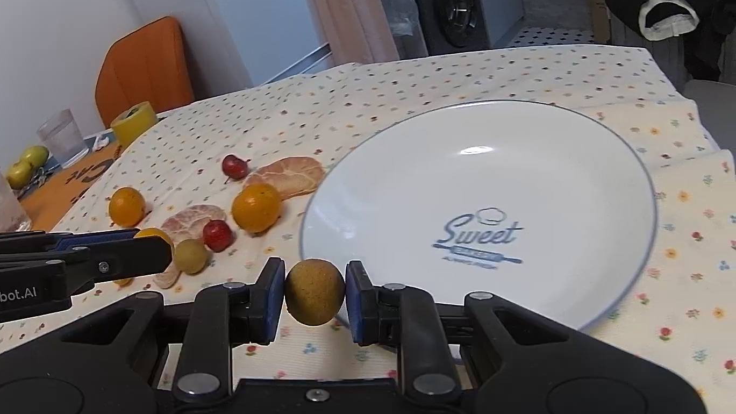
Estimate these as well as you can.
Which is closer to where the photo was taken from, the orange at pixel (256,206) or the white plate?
Should be the white plate.
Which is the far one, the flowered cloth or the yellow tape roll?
That's the yellow tape roll.
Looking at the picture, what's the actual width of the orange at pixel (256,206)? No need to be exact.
roughly 4 centimeters
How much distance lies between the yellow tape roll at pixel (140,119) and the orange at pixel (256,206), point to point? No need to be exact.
Around 41 centimeters.
